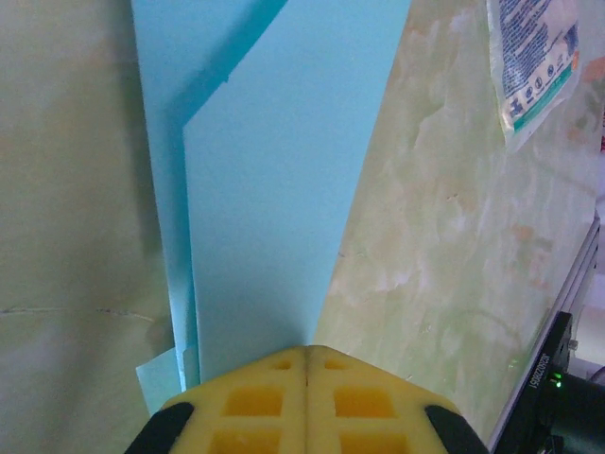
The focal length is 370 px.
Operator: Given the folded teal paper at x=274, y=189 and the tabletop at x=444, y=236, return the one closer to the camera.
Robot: the folded teal paper
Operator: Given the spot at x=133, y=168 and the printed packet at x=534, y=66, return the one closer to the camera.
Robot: the spot at x=133, y=168
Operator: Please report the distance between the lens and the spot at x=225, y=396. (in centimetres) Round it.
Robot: 7 cm
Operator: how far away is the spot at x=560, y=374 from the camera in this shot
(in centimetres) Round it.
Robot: 31 cm
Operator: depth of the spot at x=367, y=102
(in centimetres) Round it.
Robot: 10 cm
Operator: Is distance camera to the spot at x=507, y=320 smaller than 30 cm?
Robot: yep
